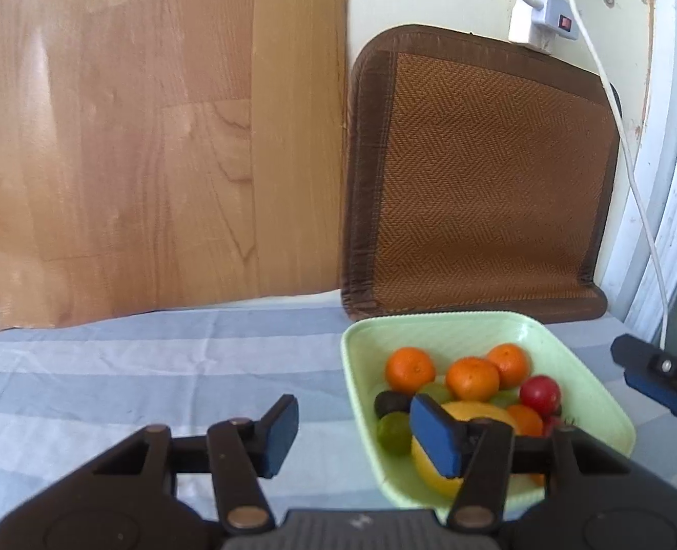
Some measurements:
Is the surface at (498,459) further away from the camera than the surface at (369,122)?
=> no
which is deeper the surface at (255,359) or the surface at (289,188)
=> surface at (289,188)
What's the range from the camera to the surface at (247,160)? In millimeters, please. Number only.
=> 359
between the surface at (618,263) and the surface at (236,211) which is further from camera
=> surface at (618,263)
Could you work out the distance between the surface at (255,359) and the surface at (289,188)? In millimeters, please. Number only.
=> 171
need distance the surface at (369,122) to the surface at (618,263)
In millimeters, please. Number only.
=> 451
